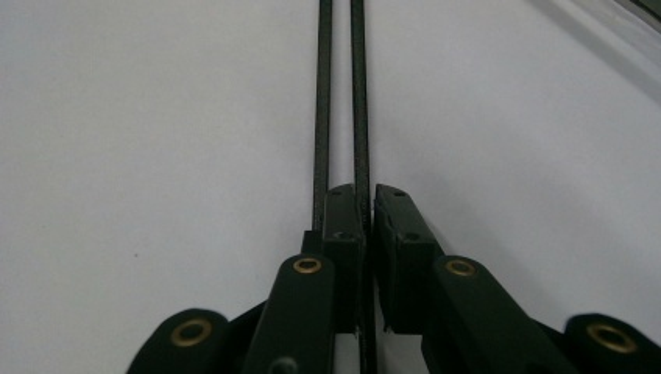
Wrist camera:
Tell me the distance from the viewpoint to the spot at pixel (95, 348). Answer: about 9.6 cm
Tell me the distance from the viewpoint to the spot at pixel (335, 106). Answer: about 12.6 cm
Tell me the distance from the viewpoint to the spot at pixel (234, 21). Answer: about 13.9 cm
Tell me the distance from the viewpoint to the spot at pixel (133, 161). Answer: about 11.7 cm
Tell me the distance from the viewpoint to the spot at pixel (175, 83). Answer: about 12.8 cm
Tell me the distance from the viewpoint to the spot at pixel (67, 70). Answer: about 13.0 cm
